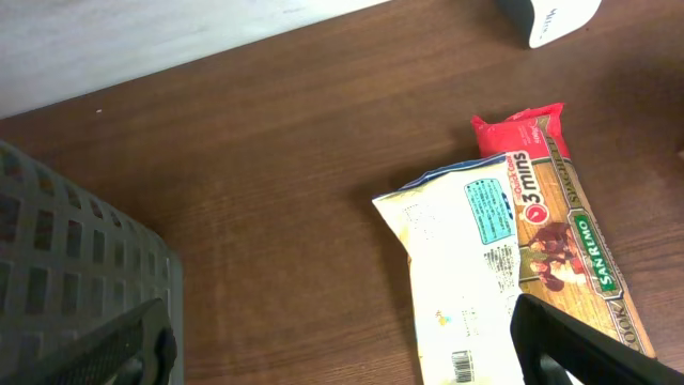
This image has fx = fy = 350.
<question>How far am I from the barcode near (462, 358), measured at the fingertips?</question>
<answer>around 10.2 inches</answer>
